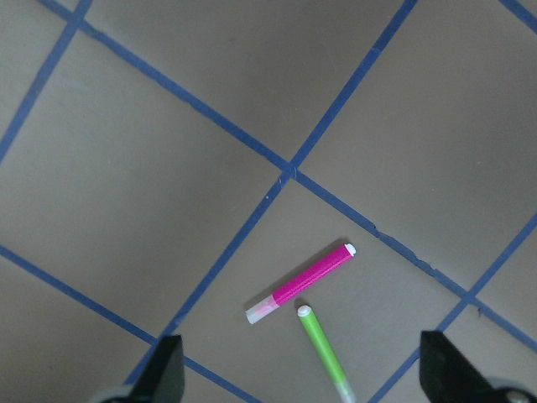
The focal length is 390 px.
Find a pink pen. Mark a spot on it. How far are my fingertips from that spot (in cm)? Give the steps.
Where the fingertips would meet: pixel (299, 343), depth ≈ 16.0 cm
Pink pen: pixel (344, 253), depth ≈ 38.1 cm
Forward = object depth − fingertip depth = 38.1 − 16.0 = 22.1 cm
Right of the fingertips ≈ 6.1 cm
Down from the fingertips ≈ -0.8 cm
Distance = √(forward² + right² + down²) = √(22.1² + 6.1² + (-0.8)²) = 22.9 cm
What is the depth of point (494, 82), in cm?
35.4
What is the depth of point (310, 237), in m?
0.390
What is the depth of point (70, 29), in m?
0.341
